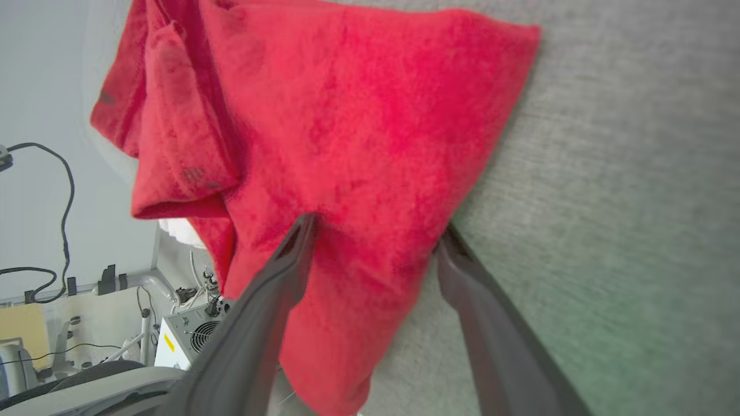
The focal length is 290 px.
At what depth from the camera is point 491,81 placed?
0.08 metres

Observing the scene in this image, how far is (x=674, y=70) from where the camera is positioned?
0.06m

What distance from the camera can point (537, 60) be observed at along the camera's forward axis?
0.260ft

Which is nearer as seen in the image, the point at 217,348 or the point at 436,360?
the point at 217,348

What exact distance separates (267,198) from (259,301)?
0.244ft

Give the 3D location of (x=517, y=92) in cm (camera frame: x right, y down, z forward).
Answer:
(4.3, -3.3, 8.1)

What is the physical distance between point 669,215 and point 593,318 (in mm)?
34

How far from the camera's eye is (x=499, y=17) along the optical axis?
0.273 feet

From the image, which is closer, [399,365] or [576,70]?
[576,70]

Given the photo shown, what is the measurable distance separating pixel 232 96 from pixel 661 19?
0.526ft

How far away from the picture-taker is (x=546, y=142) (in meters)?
0.08

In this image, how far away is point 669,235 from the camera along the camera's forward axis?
0.222ft

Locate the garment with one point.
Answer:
(359,127)

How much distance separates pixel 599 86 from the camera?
0.237 ft

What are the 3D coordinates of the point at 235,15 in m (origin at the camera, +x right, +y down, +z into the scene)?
(-0.066, -0.095, 0.139)

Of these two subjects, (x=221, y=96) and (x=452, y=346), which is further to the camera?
(x=221, y=96)

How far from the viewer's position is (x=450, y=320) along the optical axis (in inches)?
4.14
